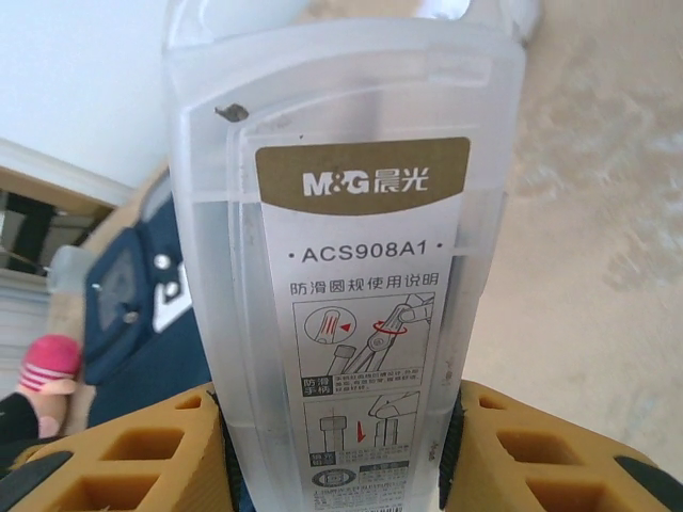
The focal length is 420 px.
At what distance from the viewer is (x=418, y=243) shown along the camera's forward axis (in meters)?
0.065

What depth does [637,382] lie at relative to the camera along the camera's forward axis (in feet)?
0.717

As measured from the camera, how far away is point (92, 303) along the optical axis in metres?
0.505

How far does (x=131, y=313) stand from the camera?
0.434m

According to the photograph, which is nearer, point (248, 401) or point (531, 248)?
point (248, 401)

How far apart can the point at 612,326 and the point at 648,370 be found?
2.7cm

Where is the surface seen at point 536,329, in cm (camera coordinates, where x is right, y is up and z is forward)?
(11.9, -4.6, 25.7)

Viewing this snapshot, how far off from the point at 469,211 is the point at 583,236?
22.8cm

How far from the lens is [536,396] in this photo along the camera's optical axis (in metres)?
0.247

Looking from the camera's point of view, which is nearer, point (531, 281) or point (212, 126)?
point (212, 126)

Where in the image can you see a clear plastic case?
[352,214]

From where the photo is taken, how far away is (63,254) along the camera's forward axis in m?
0.658

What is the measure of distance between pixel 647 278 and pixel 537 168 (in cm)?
9.7

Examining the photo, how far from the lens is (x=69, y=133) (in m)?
0.697

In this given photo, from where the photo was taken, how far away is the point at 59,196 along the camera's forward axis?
0.781m

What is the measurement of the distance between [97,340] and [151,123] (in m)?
0.411

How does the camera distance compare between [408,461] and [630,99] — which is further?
[630,99]

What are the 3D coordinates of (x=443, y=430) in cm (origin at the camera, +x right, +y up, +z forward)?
(2.0, -3.5, 8.4)
